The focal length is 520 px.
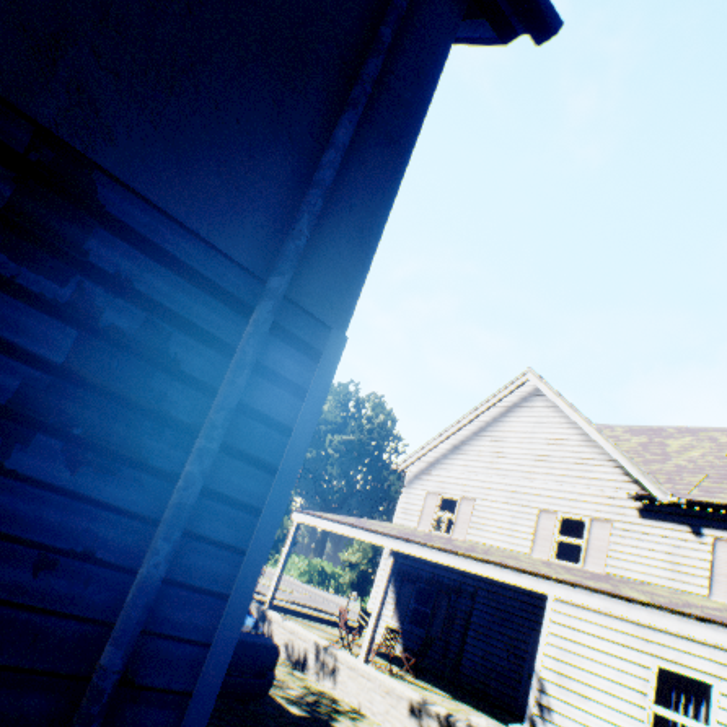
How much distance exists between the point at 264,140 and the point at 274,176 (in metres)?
0.20

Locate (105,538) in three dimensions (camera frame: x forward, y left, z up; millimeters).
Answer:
(2271, 1167, -790)

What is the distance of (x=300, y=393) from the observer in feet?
9.96

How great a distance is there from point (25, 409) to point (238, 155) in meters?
1.71

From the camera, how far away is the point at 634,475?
16019 millimetres

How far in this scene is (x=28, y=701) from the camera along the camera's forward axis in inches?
80.0

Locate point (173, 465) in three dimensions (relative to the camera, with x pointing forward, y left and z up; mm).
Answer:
(2502, 938, -502)

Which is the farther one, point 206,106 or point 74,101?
point 206,106

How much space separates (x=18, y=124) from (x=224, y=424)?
1584 millimetres

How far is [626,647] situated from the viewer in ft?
32.9

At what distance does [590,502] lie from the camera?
16.9 meters

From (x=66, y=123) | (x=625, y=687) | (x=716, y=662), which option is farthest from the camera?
(x=625, y=687)

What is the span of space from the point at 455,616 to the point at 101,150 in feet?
62.6

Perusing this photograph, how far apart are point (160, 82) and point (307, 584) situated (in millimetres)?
70296

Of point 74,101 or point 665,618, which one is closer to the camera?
point 74,101

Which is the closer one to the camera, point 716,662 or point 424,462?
point 716,662

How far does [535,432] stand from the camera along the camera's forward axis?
1955 centimetres

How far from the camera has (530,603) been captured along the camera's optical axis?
1665 cm

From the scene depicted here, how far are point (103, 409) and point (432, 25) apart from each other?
147 inches

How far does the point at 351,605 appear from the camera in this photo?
185 ft

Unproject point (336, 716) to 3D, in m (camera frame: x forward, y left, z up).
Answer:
(10.27, 0.57, -7.05)

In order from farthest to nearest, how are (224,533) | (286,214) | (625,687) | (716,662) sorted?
(625,687)
(716,662)
(286,214)
(224,533)

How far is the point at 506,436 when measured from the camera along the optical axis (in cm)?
2036
